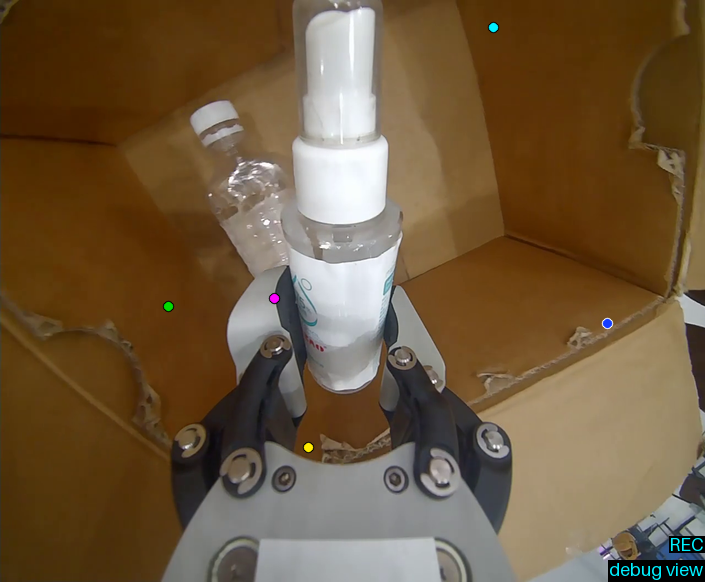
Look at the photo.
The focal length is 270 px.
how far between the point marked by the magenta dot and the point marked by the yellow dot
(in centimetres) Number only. 11.3
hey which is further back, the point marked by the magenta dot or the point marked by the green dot point marked by the green dot
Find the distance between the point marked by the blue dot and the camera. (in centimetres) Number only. 15.1
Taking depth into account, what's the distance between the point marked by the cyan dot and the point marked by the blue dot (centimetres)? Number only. 21.6
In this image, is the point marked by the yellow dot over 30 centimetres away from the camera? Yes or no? No
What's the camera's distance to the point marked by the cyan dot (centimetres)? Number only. 17.0
